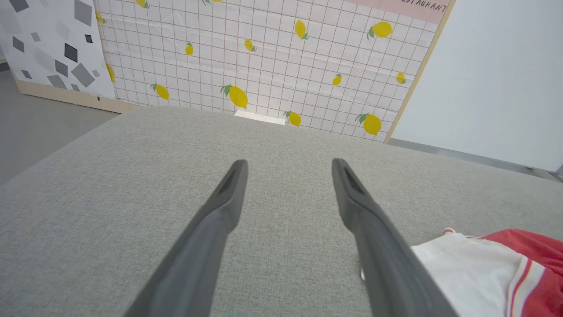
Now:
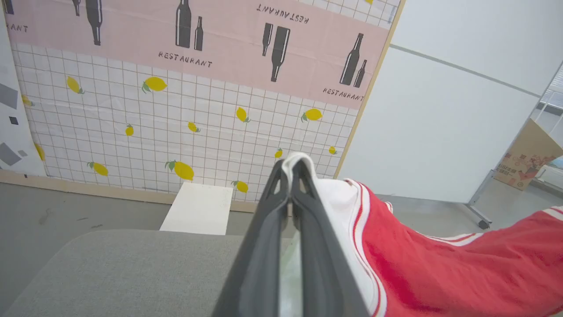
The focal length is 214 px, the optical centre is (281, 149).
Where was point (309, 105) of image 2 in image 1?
[379, 17]
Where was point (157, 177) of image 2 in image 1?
[213, 103]
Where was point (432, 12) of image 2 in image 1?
out of view
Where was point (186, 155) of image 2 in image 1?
[241, 78]
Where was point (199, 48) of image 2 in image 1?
out of view
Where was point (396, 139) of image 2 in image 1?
[478, 79]
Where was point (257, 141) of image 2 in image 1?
[315, 63]
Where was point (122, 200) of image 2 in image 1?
hidden
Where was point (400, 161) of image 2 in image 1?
[478, 108]
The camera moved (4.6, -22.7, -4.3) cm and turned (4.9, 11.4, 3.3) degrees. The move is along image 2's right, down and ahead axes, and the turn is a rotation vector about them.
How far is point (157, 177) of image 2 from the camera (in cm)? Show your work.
In image 1: (213, 103)
Lens distortion: small
With the camera's turn undone = (213, 103) rotated by (-4.9, -11.4, -3.3) degrees = (161, 124)
Shift in y = 124 - 177 = -53 px
Pixels from centre = 124 - 149 = -25 px
Depth = (focal length × move down - pixels from centre × move ahead) / shift = (214 × (-22.7) - (-25) × (-4.3)) / (-53) = (-4857.8 - 107.5) / (-53) = -4965.3 / (-53) = 93.7 cm
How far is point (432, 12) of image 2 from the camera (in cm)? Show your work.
In image 1: out of view, so can't triangulate
Estimated depth ≈ 91.3 cm
